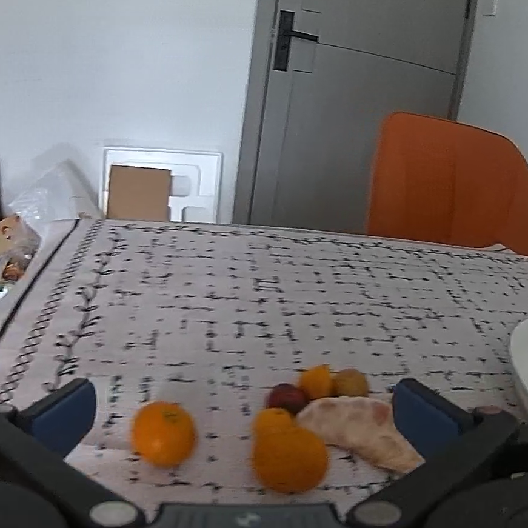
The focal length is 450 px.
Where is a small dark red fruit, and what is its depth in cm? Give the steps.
Position in the image: (286, 396)
Edges: (269, 393), (307, 403)
Apparent size = sqrt((307 - 269)^2 + (403 - 393)^2) = 39 px
Physical size ≈ 2.6 cm
Distance from the camera = focal length * physical size / apparent size = 450 * 2.6 / 39 = 30.0 cm
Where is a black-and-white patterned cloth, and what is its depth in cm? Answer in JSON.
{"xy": [202, 317], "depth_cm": 38.2}
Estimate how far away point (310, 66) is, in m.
1.57
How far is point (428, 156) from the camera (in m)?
0.81
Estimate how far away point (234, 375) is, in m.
0.32
